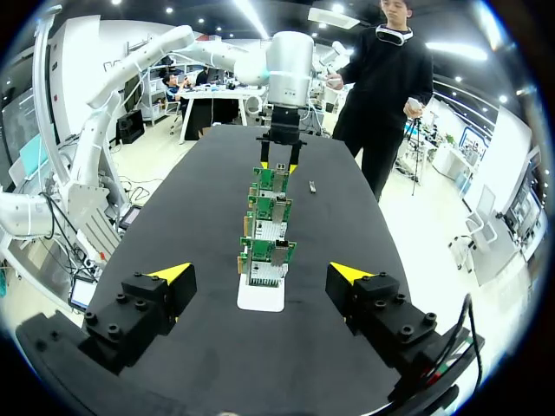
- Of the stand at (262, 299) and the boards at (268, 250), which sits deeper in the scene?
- The stand
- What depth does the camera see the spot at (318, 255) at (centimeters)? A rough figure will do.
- 36 centimeters
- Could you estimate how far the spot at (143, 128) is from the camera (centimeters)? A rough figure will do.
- 271 centimeters
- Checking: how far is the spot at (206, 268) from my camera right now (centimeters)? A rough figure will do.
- 32 centimeters
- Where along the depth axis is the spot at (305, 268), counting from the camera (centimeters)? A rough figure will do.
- 34 centimeters
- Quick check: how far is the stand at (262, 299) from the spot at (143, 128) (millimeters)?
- 3730 millimeters
